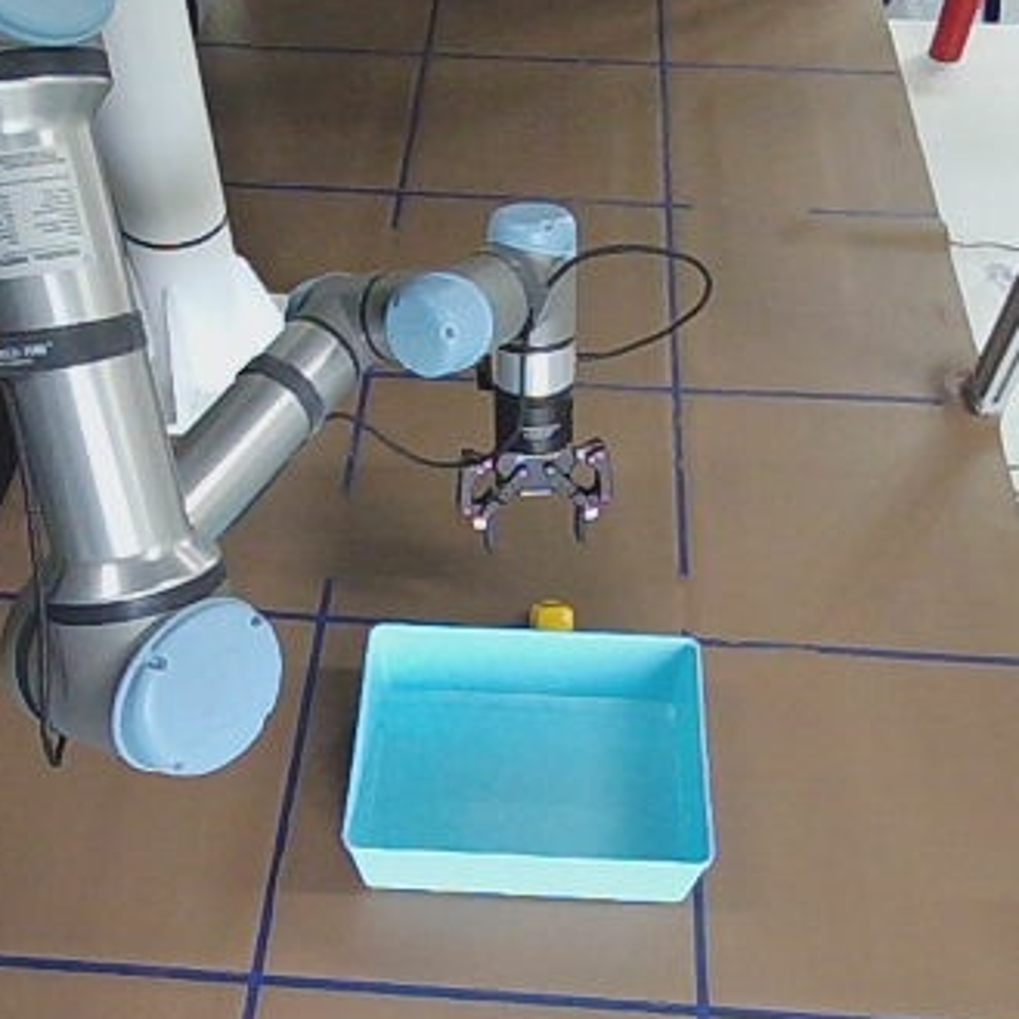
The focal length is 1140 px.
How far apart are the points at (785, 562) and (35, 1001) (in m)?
0.90
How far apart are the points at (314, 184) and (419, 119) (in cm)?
24.2
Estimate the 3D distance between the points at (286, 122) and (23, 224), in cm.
136.2
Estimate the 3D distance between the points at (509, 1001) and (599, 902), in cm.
12.6
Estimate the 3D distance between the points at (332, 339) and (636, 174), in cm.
98.9
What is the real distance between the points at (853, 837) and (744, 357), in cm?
69.9
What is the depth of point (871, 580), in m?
1.29
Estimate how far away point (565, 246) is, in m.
0.95
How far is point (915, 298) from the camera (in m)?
1.57
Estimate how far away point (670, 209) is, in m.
1.70
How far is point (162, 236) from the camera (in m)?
1.27
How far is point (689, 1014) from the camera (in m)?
1.00
